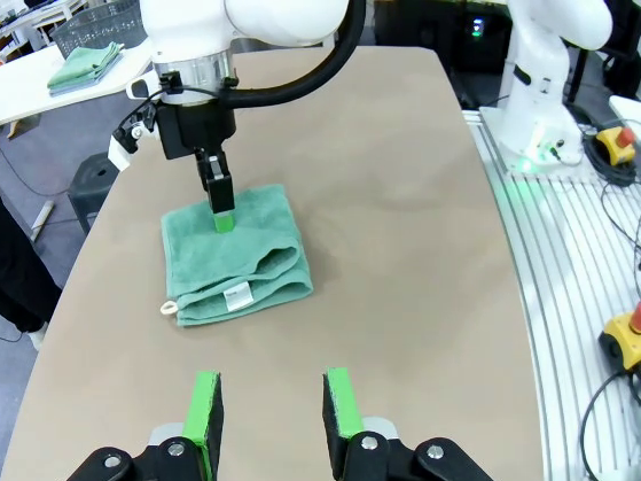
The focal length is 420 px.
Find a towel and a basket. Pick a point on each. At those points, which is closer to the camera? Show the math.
Towel: at (241, 246), depth ~ 49.4 cm
Basket: at (111, 17), depth ~ 98.0 cm
Depths: 49.4 < 98.0
Closer to the camera: towel
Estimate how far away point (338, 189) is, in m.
0.570
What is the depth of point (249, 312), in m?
0.474
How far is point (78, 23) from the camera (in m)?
1.037
